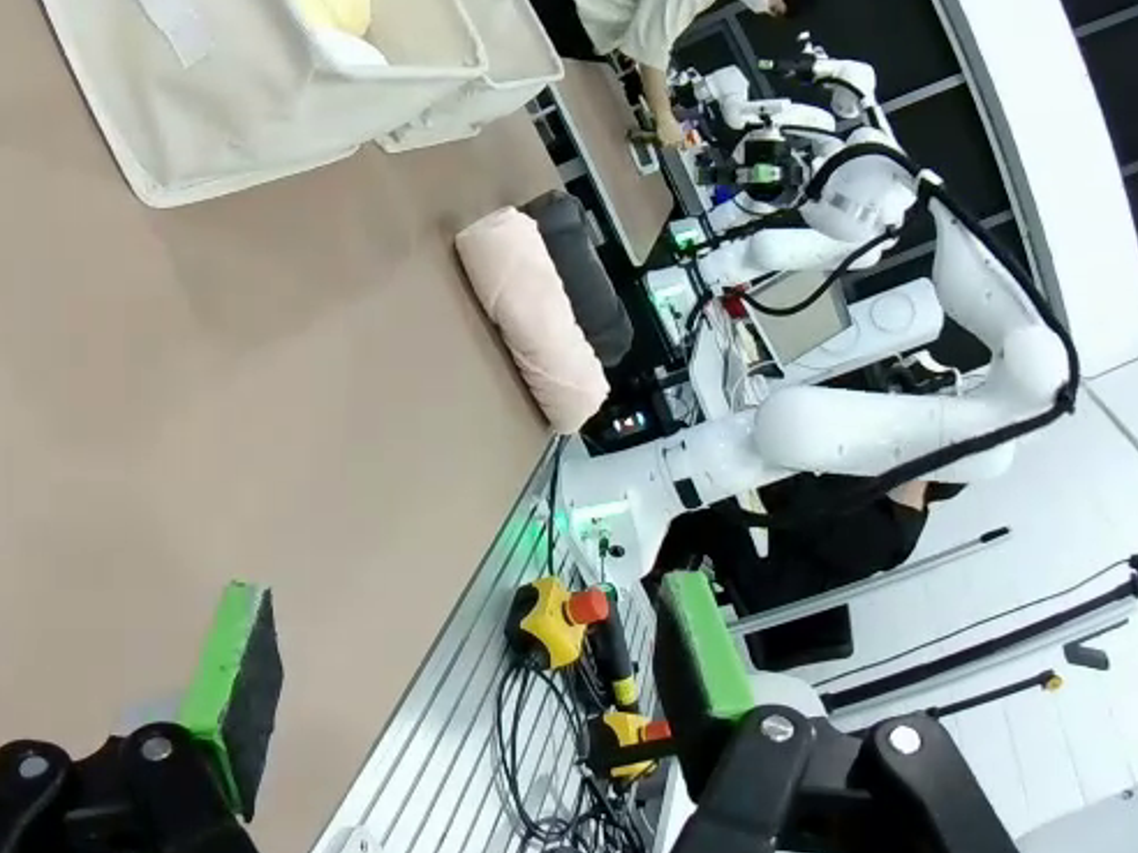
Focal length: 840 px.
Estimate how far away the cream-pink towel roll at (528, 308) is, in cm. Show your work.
True span ≈ 21.4 cm
Endpoints: (486, 216), (581, 424)
Span in the image = sqrt((581 - 486)^2 + (424 - 216)^2) = 229 px
Depth = focal length * true span / span in the image = 840 * 21.4 / 229 = 78.5 cm
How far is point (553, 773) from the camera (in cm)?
86.2
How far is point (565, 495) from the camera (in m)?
1.144
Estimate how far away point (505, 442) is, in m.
0.719
